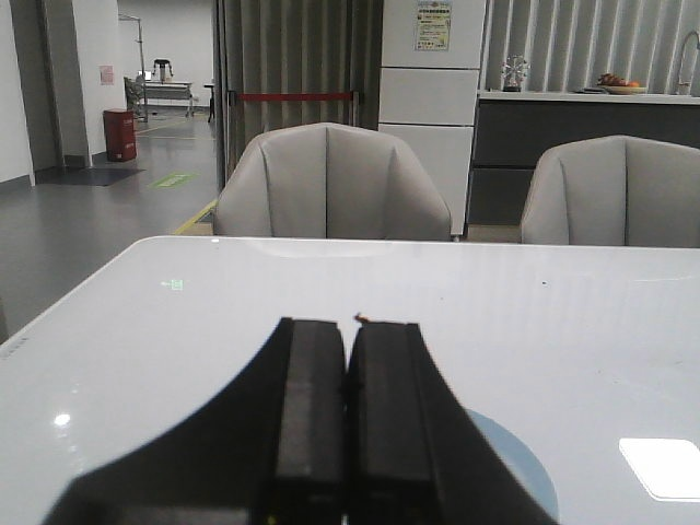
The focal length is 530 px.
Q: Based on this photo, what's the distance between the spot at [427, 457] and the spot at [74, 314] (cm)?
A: 63.4 cm
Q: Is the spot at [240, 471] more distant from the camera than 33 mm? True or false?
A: true
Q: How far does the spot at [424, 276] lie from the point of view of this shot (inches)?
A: 30.1 in
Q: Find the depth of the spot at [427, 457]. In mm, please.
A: 75 mm
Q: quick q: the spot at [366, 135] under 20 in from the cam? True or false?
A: false
